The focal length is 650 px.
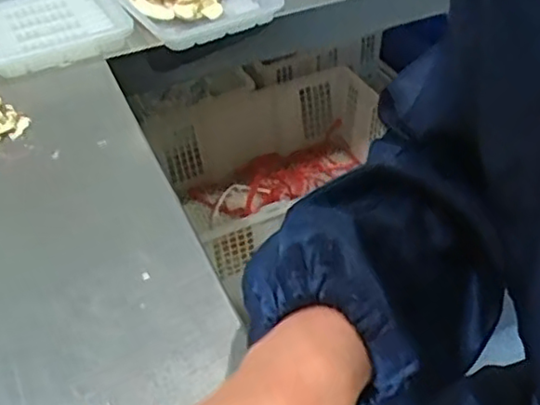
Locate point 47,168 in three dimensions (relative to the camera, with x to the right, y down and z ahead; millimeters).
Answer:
(-162, -24, 480)

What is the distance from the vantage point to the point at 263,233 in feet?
3.625

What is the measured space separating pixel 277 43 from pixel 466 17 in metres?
0.430

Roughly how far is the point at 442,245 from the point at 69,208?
264 mm

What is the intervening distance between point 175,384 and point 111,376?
0.034m

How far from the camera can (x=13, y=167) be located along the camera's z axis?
1.595 ft

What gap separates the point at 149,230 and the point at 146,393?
0.130 metres

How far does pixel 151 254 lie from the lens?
41.3cm

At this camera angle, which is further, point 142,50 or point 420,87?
point 142,50

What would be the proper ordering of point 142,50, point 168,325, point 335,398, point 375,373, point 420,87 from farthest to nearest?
point 142,50
point 168,325
point 420,87
point 375,373
point 335,398

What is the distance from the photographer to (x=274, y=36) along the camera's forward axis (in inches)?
26.99

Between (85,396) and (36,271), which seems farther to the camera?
(36,271)

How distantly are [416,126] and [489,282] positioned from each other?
0.092 metres

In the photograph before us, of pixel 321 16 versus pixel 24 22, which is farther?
pixel 321 16

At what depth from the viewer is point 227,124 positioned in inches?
53.43

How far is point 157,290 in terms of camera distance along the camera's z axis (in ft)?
1.269

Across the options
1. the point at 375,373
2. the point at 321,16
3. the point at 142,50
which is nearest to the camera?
the point at 375,373

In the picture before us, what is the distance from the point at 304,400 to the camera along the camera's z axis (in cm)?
23.3

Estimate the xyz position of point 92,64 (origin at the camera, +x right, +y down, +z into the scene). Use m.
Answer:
(-0.160, -0.124, 0.591)

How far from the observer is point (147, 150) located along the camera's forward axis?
496mm

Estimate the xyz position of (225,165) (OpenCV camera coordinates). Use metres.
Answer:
(-0.093, -0.078, 1.373)

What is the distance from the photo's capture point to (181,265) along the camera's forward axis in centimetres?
40.3

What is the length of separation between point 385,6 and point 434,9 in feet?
0.234
